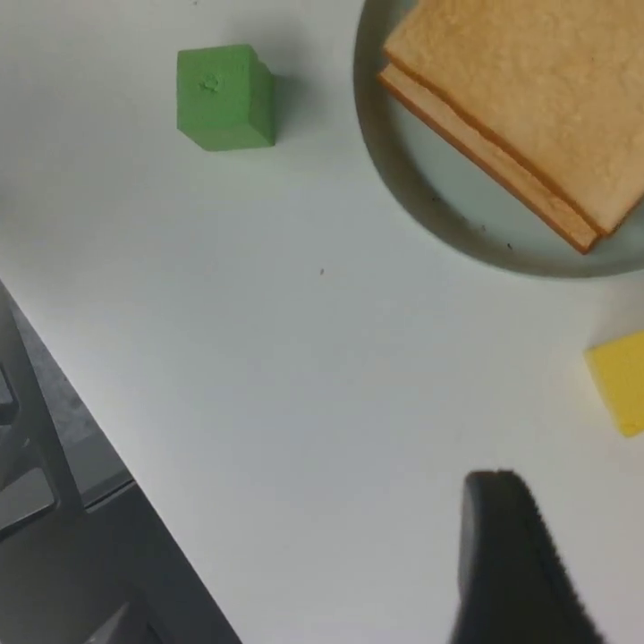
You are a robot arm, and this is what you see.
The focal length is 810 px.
Question: If the photo were rotated a quarter turn clockwise, would the green block at pixel (224, 74) end up nearer the bottom or top?
[1] bottom
[2] top
Answer: [2] top

Question: Does the right half of the photo contain more or less of the green block at pixel (224, 74) than the left half?
[1] more
[2] less
Answer: [2] less

